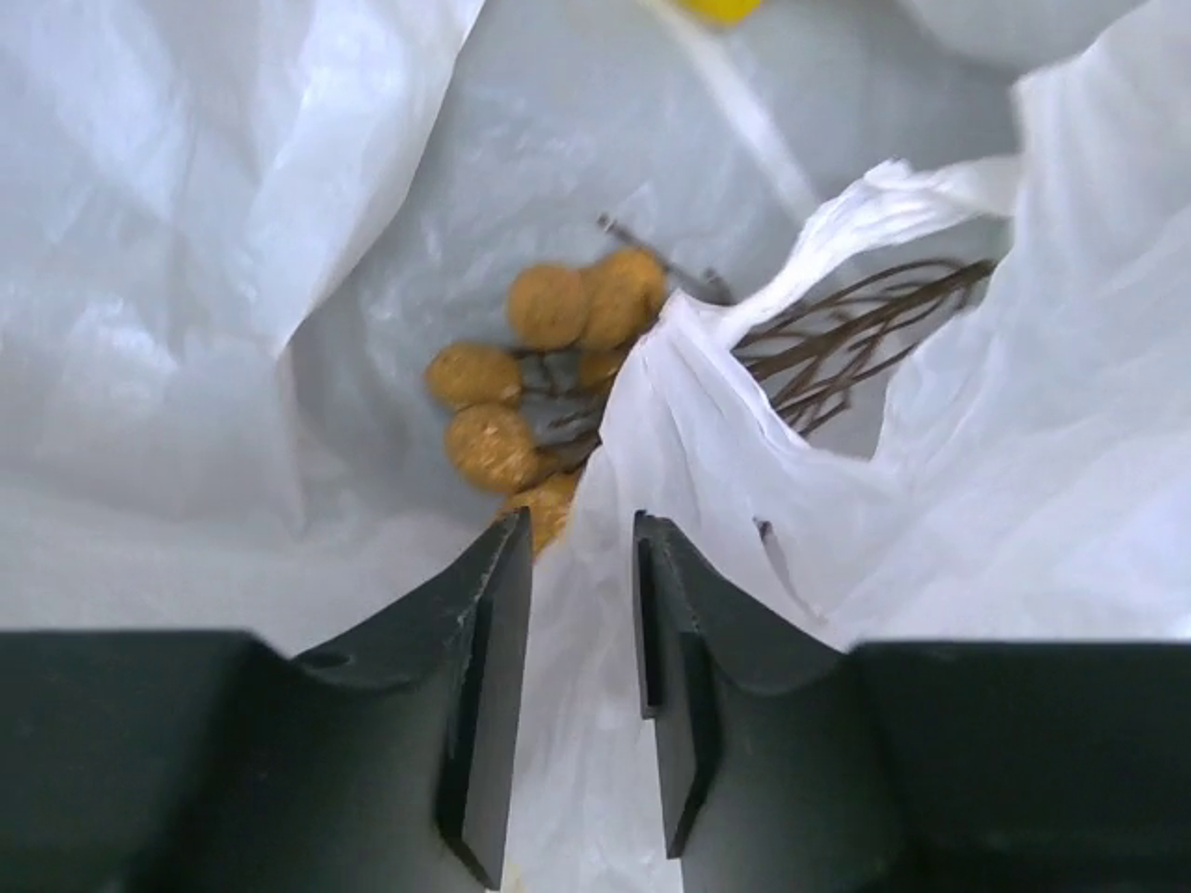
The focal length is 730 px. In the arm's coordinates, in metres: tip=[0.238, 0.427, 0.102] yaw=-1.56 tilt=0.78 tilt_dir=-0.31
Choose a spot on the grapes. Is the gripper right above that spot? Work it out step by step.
Grapes: pixel (494, 447)
Going straight down, the gripper lands at: (524, 480)
Error right in the image ≈ -0.009 m
Error up in the image ≈ 0.010 m
Image right, in the arm's axes = (cos(yaw), sin(yaw)) = (cos(-1.56), sin(-1.56)) = (0.011, -1.000)
Image up, in the arm's axes = (-sin(yaw), cos(yaw)) = (1.000, 0.011)
Move = error right × image right + error up × image up = -0.009 × (0.011, -1.000) + 0.010 × (1.000, 0.011) = (0.010, 0.009) m
Goal = tip + move = (0.238, 0.427) + (0.010, 0.009) = (0.248, 0.436) m
Length of the move = √(0.010² + 0.009²) = 0.013 m
Lined up (within 0.02 m)? 0.013 < 0.02, so yes
